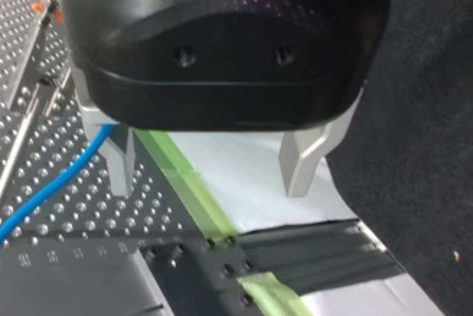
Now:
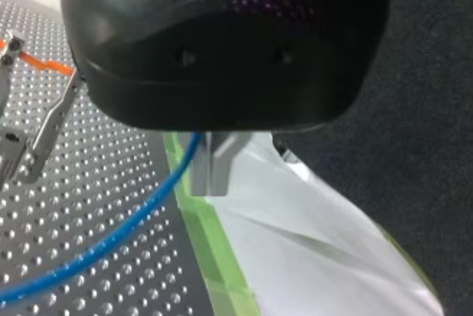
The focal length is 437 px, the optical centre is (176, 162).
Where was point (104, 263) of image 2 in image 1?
[85, 172]
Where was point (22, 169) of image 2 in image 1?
[54, 106]
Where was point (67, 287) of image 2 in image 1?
[67, 197]
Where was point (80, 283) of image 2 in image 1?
[74, 191]
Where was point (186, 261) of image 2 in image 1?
[144, 159]
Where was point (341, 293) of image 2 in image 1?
[256, 160]
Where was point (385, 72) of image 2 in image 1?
out of view
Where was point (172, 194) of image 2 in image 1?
hidden
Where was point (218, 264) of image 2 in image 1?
[167, 156]
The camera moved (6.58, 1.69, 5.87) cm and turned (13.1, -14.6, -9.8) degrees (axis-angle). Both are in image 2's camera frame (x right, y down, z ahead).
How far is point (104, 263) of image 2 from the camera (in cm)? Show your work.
In image 1: (85, 172)
Lens distortion: small
Corrected for the turn = (85, 172) rotated by (-13.1, 14.6, 9.8) degrees = (188, 267)
Shift in x = 188 - 104 = 84 px
Pixels from centre = 188 - 176 = 12 px
Depth = (focal length * move right - pixels from centre * move ahead) / shift = (437 * 6.58 - 12 * 5.87) / 84 = (2875.46 - 70.44) / 84 = 2805.02 / 84 = 33.4 cm
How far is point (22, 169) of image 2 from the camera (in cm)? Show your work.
In image 1: (54, 106)
Lens distortion: small
Corrected for the turn = (54, 106) rotated by (-13.1, 14.6, 9.8) degrees = (171, 197)
Shift in x = 171 - 22 = 149 px
Pixels from centre = 171 - 176 = -5 px
Depth = (focal length * move right - pixels from centre * move ahead) / shift = (437 * 6.58 - (-5) * 5.87) / 149 = (2875.46 - (-29.35)) / 149 = 2904.81 / 149 = 19.5 cm
